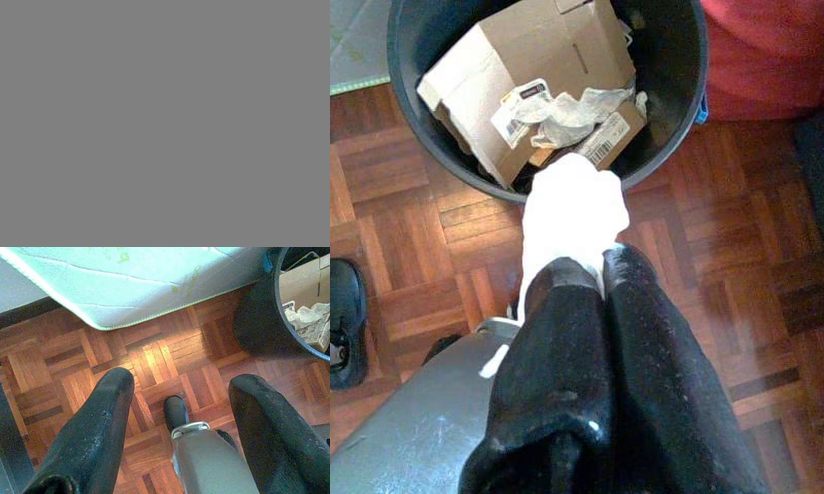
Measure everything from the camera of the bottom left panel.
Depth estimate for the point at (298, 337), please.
Close to 0.387 m.
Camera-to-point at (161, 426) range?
Maybe 0.648 m.
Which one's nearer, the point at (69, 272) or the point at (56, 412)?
The point at (69, 272) is nearer.
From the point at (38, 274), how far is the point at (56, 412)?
Best guess: 0.485 m.
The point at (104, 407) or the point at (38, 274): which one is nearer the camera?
It looks like the point at (104, 407) is nearer.
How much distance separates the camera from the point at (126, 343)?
It's about 0.649 m away.
